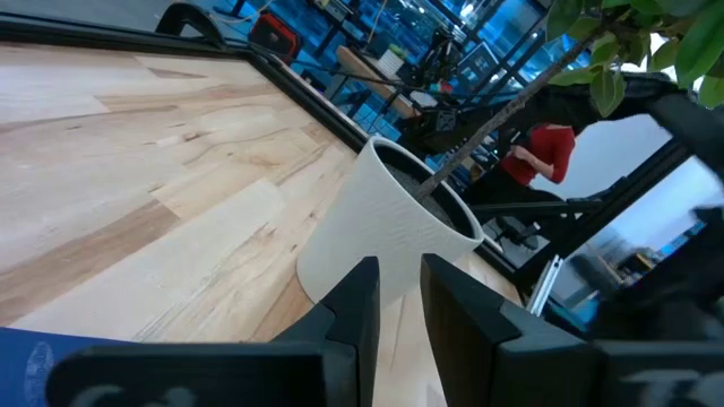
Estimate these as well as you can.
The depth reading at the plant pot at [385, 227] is 11 in.
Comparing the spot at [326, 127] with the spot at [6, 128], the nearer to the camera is the spot at [6, 128].
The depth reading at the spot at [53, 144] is 11 in.
